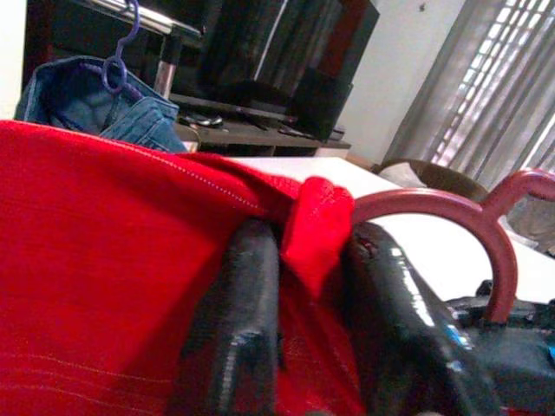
Please tell me the depth of point column 187, row 259 as seen from the camera.
=> I'd estimate 97 mm.
Please tell me the depth of point column 274, row 299 as seen from the camera.
=> I'd estimate 64 mm.
Please tell me the depth of point column 362, row 254 as seen from the camera.
=> I'd estimate 74 mm.
Please tell me the depth of point column 319, row 386 as seen from the camera.
=> I'd estimate 95 mm.
Please tell me the depth of point column 264, row 269 as seen from the camera.
=> I'd estimate 68 mm.
